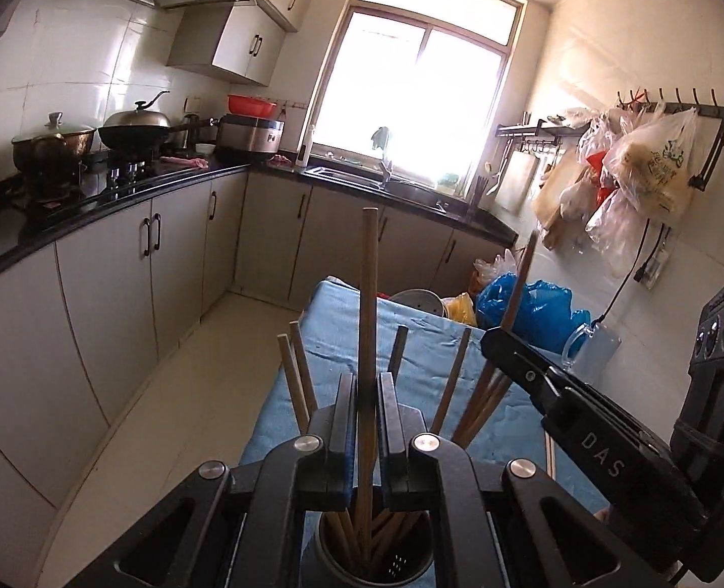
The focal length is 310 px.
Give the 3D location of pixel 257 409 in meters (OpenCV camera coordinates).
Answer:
(-0.407, 0.445, 1.099)

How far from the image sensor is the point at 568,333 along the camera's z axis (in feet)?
2.498

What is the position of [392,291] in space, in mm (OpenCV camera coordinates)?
(162, -15, 1657)

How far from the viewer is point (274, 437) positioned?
301 mm

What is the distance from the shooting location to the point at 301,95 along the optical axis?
1.696 meters

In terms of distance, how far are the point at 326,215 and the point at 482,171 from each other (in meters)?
1.060

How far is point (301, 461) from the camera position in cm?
7.1

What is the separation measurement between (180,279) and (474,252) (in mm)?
1381

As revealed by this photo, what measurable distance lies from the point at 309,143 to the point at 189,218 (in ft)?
2.893

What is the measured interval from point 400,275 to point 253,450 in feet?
4.574

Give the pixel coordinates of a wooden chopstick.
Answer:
(368,317)

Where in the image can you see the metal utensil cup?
(370,570)

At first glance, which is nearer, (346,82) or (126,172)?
(126,172)

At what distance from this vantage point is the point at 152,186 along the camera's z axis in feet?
2.546

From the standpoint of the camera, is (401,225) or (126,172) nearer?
(126,172)

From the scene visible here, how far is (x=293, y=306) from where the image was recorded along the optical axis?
69.55 inches

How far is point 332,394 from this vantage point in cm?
38.8

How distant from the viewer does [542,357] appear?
13.3 centimetres

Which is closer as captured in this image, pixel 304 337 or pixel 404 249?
pixel 304 337
